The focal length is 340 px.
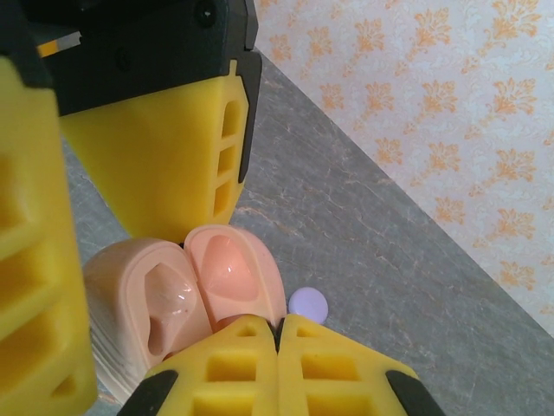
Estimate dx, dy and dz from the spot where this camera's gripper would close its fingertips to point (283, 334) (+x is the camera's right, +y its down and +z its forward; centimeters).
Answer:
(0.0, -0.5, -1.6)

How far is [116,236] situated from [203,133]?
353 mm

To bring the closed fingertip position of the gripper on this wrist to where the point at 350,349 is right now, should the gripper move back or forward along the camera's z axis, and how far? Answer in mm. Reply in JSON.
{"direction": "back", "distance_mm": 22}

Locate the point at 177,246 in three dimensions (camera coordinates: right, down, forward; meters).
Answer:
(-0.025, 0.010, 0.083)

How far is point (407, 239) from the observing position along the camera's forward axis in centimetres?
54.6

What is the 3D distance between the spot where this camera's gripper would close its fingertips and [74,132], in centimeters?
8.0

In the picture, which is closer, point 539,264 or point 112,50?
point 112,50

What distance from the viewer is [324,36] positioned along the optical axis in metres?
0.576

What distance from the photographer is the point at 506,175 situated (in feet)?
1.590

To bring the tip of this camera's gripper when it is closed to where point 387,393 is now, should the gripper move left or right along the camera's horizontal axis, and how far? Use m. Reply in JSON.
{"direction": "right", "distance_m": 0.018}

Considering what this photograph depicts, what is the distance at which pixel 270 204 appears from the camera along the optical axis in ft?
1.604

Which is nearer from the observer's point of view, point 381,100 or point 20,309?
point 20,309

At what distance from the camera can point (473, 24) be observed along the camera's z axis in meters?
0.431

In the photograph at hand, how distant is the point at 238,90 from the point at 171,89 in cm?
1.6

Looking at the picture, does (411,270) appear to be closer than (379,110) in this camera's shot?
Yes

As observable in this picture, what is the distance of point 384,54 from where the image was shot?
1.714 feet

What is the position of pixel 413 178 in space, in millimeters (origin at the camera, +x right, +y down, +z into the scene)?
(231, -46, 587)

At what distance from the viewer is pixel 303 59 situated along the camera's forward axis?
0.625m

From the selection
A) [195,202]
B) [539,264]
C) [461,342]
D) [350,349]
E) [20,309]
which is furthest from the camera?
[539,264]

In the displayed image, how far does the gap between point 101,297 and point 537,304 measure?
667mm

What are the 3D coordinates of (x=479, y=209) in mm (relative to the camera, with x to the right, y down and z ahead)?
(316, 7, 534)

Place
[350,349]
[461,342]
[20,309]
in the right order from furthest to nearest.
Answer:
[461,342] → [350,349] → [20,309]

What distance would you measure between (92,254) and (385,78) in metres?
0.485

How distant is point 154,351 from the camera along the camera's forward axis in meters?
0.075

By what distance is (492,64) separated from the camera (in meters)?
0.436

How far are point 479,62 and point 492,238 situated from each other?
0.893 ft

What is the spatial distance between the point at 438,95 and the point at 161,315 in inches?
20.77
